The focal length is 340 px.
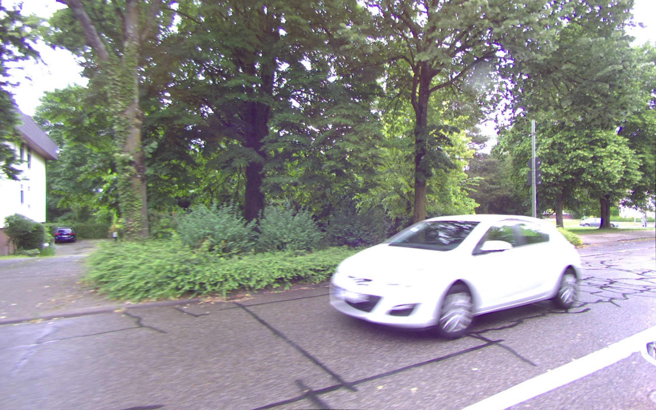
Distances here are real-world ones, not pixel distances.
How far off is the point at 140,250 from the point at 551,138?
2891 cm

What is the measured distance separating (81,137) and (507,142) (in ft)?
97.1

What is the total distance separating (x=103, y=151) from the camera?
42.0 feet

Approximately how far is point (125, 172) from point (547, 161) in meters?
28.3

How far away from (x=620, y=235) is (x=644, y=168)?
367 inches

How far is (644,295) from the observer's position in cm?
604

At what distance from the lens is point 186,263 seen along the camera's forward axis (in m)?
6.23

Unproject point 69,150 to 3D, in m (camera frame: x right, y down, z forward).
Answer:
(-27.73, -5.86, 35.79)

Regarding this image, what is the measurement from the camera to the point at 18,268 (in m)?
8.54

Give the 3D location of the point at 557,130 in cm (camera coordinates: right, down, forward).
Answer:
(1717, -557, 2544)

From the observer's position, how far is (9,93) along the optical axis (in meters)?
11.4

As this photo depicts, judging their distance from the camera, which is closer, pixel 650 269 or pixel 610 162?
pixel 650 269

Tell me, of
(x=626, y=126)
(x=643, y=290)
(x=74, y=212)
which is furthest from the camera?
(x=74, y=212)

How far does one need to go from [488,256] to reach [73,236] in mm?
43678

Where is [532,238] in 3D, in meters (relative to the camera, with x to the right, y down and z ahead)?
(2.89, 0.43, 4.81)

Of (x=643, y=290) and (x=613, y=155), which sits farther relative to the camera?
(x=613, y=155)

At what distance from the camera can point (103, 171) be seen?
13.1 meters

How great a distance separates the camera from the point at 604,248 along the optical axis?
15.0 meters

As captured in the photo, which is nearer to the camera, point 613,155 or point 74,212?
point 613,155

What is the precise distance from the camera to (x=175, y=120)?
8715mm

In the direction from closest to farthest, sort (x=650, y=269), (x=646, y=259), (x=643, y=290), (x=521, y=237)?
(x=521, y=237) < (x=643, y=290) < (x=650, y=269) < (x=646, y=259)

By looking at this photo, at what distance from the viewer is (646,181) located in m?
27.9

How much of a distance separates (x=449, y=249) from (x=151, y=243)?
6.10 meters
